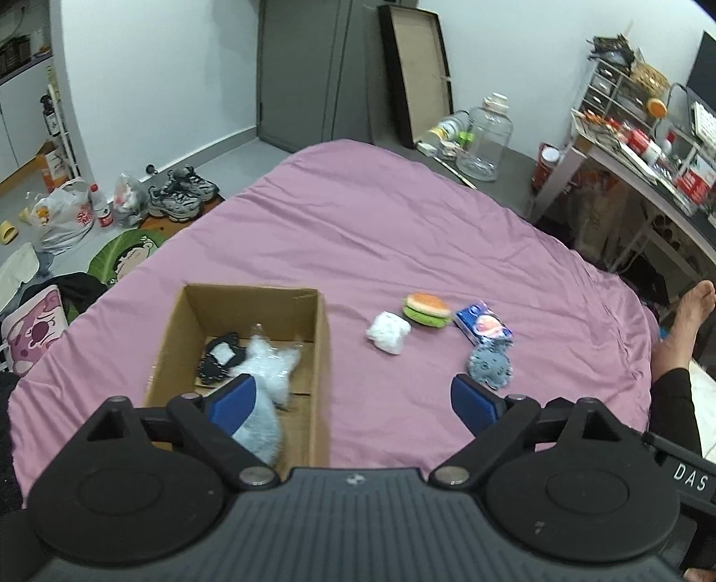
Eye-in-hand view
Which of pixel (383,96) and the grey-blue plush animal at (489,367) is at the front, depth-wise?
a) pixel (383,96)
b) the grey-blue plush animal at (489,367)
b) the grey-blue plush animal at (489,367)
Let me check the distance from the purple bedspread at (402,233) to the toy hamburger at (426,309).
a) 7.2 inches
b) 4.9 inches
a) 7.2 inches
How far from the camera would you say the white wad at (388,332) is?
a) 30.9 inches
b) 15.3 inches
b) 15.3 inches
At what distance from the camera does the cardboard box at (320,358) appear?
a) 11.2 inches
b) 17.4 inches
a) 11.2 inches
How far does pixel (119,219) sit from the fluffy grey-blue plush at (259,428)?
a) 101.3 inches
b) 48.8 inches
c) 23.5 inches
b) 48.8 inches
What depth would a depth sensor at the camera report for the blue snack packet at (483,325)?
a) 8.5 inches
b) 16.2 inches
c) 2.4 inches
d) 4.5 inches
b) 16.2 inches
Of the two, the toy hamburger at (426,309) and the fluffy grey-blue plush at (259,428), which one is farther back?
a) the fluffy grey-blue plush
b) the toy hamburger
b) the toy hamburger
